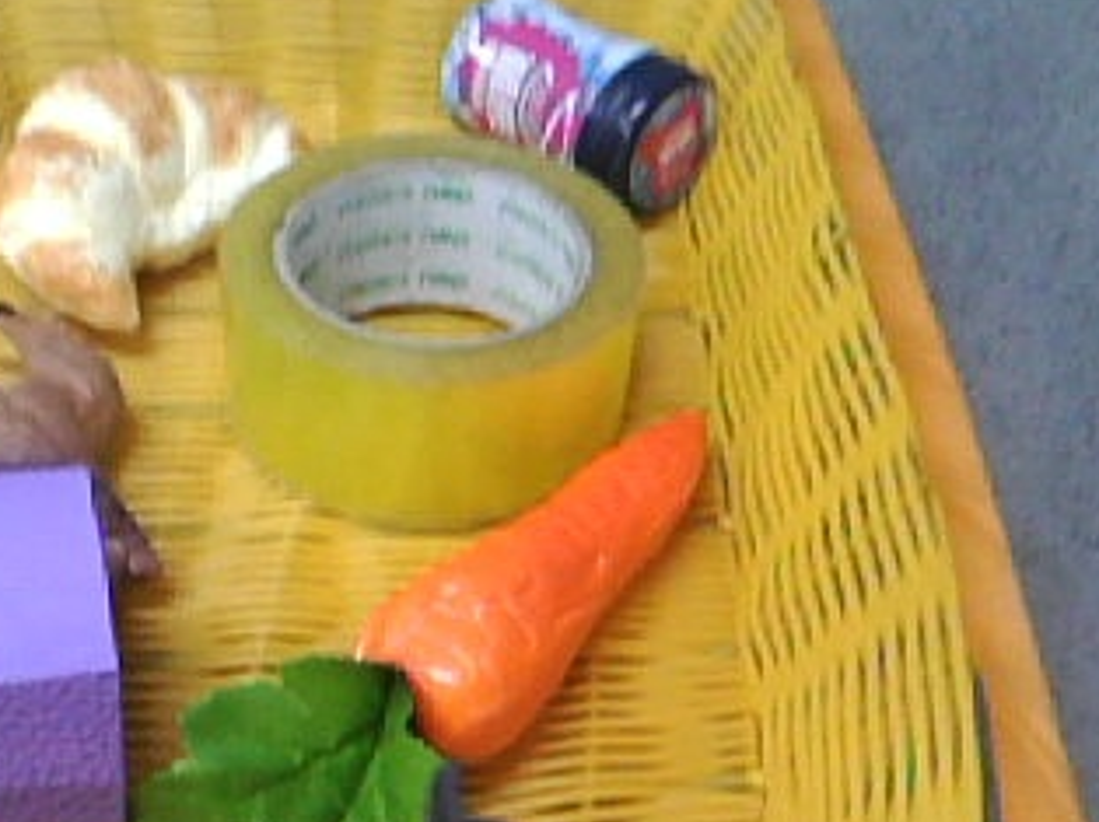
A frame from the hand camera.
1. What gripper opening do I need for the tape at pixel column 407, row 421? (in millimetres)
~102mm.
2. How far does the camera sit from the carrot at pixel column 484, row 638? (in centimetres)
~35.5cm.
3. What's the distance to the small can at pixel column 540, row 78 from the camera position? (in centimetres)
~52.2cm.
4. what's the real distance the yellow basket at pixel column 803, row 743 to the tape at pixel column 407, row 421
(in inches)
~4.6in.
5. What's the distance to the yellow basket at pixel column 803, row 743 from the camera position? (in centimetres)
~36.6cm.
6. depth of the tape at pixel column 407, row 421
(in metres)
~0.411m.
